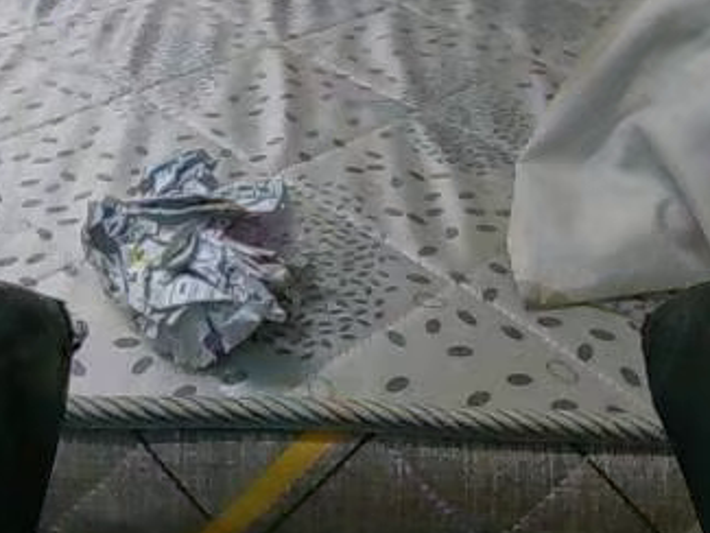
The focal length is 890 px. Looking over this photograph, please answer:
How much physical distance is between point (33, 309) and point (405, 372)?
21.8 cm

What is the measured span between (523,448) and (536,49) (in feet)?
0.962

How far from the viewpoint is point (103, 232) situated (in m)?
0.308

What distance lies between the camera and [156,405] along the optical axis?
275mm

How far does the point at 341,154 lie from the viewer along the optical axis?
0.404 m

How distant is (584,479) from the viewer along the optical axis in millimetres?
285

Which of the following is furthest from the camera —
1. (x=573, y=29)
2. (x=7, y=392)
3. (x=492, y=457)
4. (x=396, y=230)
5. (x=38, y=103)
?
(x=573, y=29)

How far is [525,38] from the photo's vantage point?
52.3cm

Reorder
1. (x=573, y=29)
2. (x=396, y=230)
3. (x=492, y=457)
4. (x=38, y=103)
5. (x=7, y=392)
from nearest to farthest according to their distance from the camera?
(x=7, y=392) → (x=492, y=457) → (x=396, y=230) → (x=38, y=103) → (x=573, y=29)

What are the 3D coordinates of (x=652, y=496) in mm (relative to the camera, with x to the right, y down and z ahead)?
(93, 73, 287)

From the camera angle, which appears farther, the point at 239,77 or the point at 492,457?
the point at 239,77

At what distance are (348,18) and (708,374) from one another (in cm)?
46.4

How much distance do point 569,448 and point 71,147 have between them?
0.250 metres

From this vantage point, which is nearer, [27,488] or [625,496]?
[27,488]

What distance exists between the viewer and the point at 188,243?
296mm

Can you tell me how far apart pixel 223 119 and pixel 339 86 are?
0.069 m

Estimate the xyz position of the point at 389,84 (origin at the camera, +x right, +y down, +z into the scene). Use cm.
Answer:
(1.7, -9.4, 46.3)

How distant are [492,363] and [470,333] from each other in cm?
1.6

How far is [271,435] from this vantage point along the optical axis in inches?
11.07

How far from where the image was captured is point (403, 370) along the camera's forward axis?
30.0cm

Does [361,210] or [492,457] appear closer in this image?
[492,457]

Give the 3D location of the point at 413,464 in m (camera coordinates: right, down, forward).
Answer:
(0.018, 0.062, 0.282)

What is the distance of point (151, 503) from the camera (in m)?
0.278
